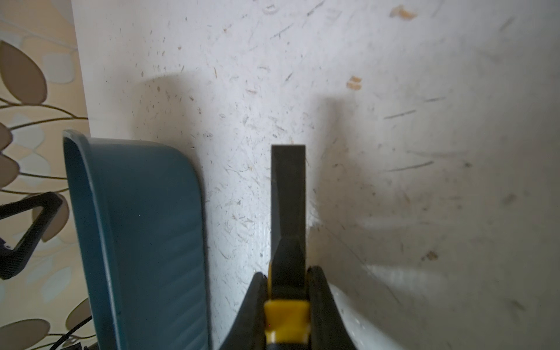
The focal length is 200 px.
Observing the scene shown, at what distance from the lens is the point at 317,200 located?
0.308 ft

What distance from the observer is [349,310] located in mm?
92

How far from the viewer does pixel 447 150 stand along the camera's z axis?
0.207 ft

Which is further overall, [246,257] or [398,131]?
[246,257]

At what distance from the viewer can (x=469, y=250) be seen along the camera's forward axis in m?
0.063

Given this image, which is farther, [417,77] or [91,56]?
[91,56]

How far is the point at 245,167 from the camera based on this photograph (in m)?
0.122

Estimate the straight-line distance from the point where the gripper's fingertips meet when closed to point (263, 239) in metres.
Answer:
0.034

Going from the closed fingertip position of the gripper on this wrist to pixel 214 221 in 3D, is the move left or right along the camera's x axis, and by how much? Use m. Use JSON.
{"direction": "left", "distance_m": 0.060}

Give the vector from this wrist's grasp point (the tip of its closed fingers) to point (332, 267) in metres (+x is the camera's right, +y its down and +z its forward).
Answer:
(0.018, -0.008, 0.000)

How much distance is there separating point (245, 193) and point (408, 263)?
90 millimetres

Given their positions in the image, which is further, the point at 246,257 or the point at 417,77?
the point at 246,257

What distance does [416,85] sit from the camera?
2.58 inches

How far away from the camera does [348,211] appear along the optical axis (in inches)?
3.37

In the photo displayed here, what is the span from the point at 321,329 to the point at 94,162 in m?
0.137

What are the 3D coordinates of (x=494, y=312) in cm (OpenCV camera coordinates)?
(6.6, 4.1, 6.1)

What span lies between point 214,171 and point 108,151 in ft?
0.205

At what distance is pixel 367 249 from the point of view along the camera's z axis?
0.083 meters

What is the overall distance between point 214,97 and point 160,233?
0.300 feet

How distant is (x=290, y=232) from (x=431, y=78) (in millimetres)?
68

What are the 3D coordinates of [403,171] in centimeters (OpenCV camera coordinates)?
(4.3, 0.0, 7.1)

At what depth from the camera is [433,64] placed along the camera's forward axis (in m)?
0.062

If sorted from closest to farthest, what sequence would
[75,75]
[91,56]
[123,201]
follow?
[123,201], [91,56], [75,75]

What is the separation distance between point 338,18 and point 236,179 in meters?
0.095

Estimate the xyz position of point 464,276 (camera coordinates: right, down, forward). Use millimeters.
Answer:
(59, 32, 65)

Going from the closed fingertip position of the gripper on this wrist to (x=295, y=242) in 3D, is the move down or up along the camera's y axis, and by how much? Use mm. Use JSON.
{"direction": "up", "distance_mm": 25}

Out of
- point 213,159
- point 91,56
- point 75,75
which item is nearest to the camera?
point 213,159
